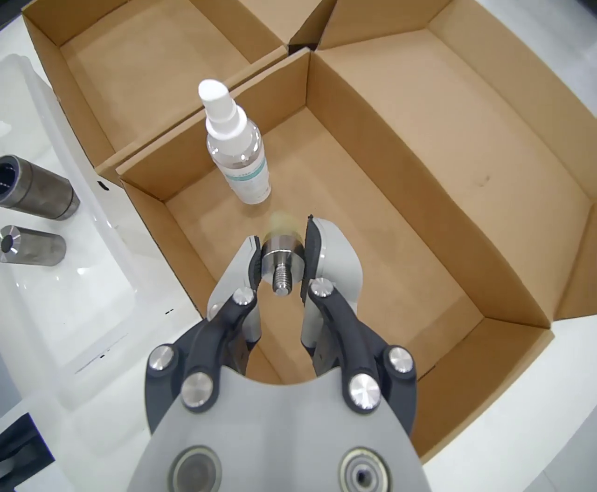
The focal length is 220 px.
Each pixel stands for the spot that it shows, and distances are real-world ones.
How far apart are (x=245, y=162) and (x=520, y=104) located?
333 mm

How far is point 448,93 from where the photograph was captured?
222 mm

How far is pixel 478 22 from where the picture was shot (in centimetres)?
23.7

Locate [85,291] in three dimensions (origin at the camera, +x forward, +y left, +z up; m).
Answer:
(0.235, 0.228, -0.063)

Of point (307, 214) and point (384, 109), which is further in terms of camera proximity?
point (307, 214)

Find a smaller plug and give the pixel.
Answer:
(31,244)

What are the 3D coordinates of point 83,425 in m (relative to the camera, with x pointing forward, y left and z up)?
(0.209, 0.220, -0.203)

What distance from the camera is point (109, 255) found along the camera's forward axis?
9.55 inches

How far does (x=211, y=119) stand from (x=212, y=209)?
12.8cm

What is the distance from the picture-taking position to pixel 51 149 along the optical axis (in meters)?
0.267

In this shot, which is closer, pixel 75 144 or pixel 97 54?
pixel 75 144

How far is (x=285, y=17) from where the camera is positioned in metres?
0.225

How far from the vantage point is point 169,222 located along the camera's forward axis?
22.4 cm

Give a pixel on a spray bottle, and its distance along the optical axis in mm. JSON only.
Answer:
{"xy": [238, 153], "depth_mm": 150}

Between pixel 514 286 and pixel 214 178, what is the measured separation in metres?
0.300

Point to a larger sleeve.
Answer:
(35, 187)

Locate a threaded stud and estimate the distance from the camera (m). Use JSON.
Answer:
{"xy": [280, 262], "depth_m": 0.113}

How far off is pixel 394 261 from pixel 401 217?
4.9cm

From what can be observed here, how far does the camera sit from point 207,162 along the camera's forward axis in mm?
240

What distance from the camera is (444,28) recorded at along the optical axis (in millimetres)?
257

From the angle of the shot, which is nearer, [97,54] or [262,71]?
[262,71]
